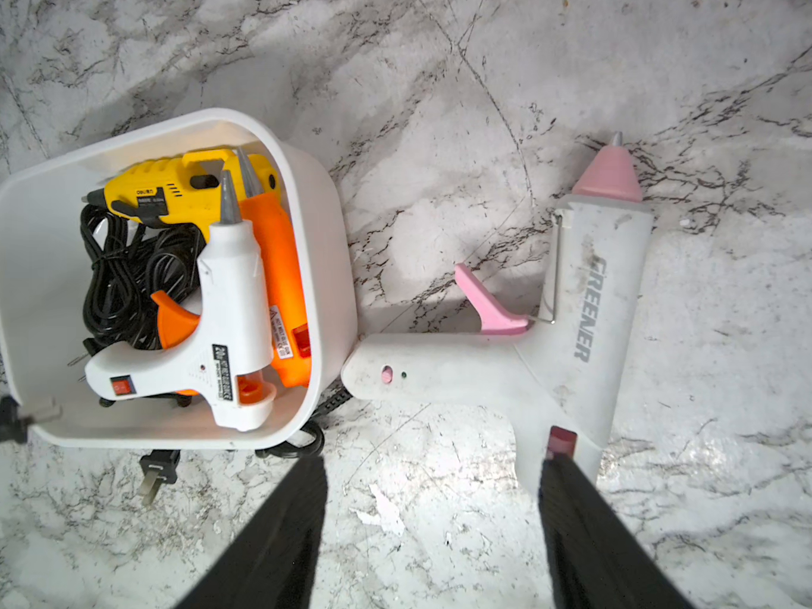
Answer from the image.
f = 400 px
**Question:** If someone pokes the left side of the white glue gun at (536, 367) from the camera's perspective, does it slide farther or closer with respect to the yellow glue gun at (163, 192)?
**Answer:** farther

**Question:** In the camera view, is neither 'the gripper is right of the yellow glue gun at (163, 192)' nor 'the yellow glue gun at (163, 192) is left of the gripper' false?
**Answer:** yes

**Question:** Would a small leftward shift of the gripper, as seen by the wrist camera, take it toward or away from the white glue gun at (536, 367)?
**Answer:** away from

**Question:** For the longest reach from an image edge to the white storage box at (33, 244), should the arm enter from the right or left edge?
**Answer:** right

